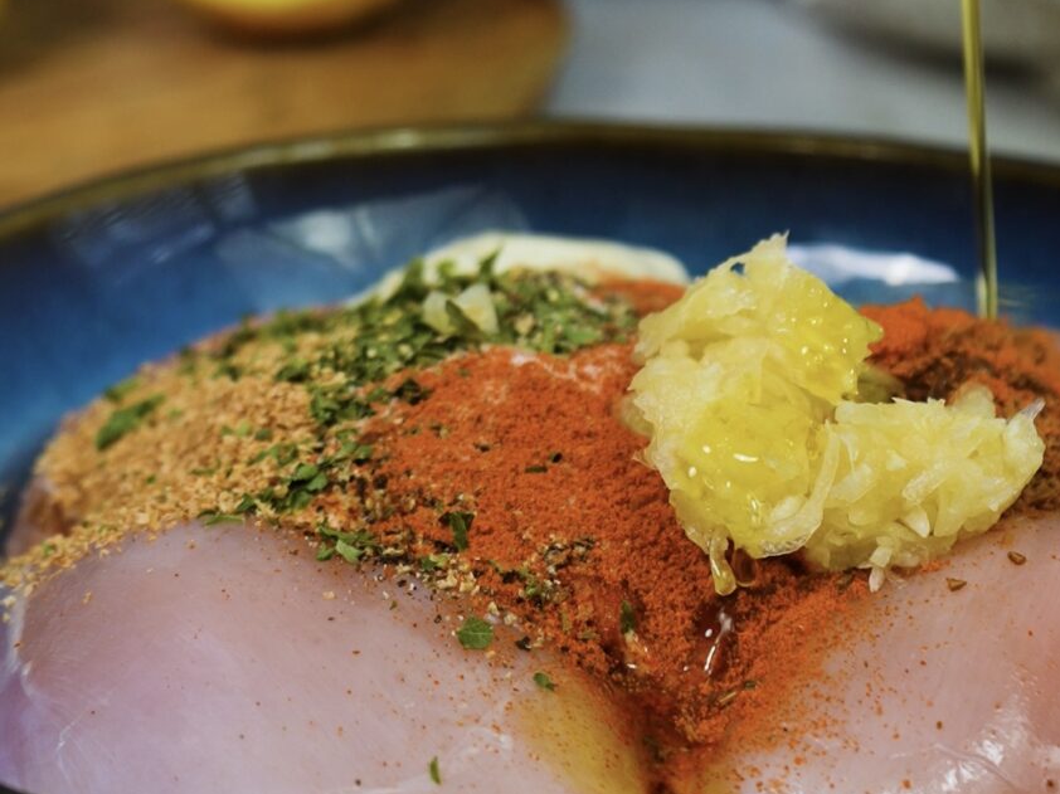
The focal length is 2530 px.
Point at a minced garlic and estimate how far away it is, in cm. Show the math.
Location: (812, 429)
Endpoints: (638, 345), (995, 522)
Apparent span = sqrt((995 - 638)^2 + (522 - 345)^2) = 398 px
Real span ≈ 4.1 cm
Distance from the camera = focal length * real span / apparent span = 2530 * 4.1 / 398 = 26.1 cm
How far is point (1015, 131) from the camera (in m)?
0.478
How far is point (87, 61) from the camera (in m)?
0.480
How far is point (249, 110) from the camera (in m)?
0.451
